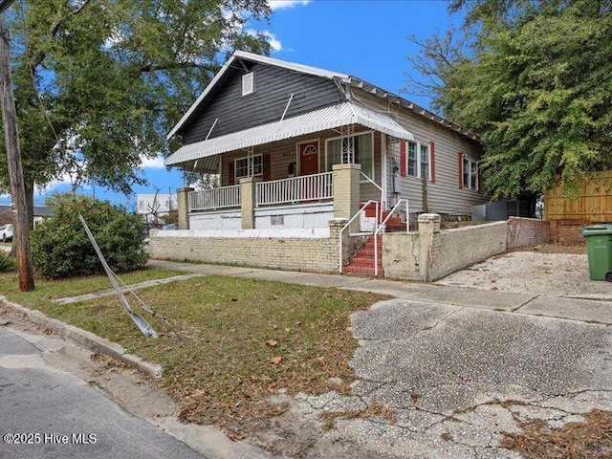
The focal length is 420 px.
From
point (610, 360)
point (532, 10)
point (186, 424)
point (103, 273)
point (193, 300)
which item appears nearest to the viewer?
point (186, 424)

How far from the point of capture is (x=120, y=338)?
5629 millimetres

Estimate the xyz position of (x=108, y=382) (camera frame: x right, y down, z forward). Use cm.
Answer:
(-215, 166, 454)

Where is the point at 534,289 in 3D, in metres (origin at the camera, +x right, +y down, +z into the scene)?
(4.39, 1.15, 8.02)

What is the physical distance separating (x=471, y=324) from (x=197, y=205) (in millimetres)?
13754

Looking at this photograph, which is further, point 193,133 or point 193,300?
point 193,133

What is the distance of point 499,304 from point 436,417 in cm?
377

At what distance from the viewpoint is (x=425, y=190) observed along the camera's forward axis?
15578 mm

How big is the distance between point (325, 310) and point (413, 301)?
150 centimetres

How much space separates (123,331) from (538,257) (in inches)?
421

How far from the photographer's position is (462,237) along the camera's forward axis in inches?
409

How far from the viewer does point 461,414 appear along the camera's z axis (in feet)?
11.3

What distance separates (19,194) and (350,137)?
9143mm

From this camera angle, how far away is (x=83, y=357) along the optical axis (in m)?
5.40

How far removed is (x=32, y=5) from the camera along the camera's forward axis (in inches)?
618

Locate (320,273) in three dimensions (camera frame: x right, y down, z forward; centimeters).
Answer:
(39, 113, 1085)

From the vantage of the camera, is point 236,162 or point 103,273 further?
point 236,162

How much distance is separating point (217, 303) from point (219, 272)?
4.51 metres

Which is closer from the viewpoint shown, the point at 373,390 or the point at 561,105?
the point at 373,390

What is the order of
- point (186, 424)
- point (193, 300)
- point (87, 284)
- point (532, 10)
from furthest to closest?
point (532, 10), point (87, 284), point (193, 300), point (186, 424)

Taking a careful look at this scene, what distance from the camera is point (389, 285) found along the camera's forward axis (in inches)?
339

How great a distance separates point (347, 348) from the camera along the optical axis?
5027mm

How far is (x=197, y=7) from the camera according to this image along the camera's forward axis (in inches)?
795
